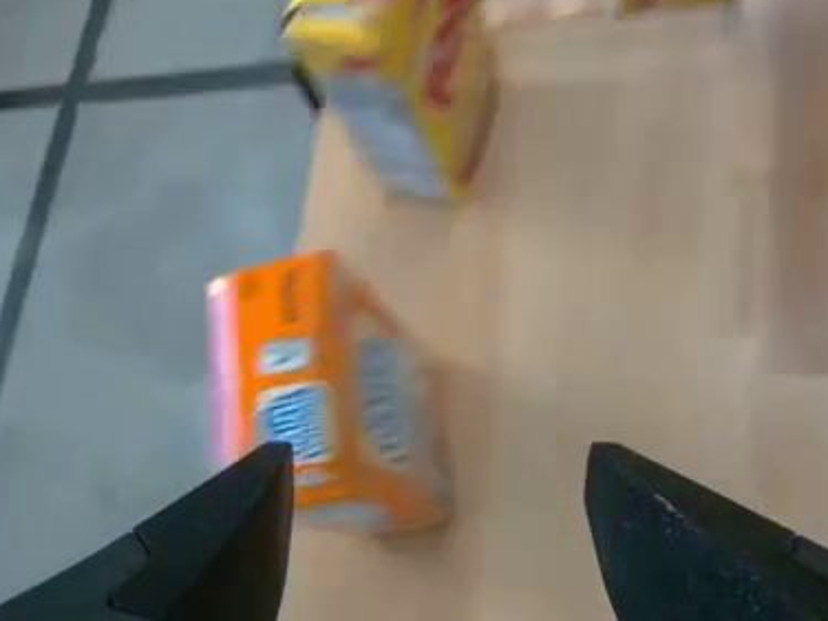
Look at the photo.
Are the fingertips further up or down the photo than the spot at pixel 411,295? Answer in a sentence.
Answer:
The fingertips are further down in the photo.
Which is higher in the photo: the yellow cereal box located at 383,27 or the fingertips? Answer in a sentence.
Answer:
The yellow cereal box located at 383,27 is higher in the photo.
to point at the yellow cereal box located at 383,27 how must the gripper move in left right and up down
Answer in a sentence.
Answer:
You point straight at the yellow cereal box located at 383,27 after moving 1.1 cm to the left and 7.6 cm up.
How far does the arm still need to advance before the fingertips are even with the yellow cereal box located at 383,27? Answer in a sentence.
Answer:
Along the tool axis, the yellow cereal box located at 383,27 sits beyond the tool tip by 15.6 cm.
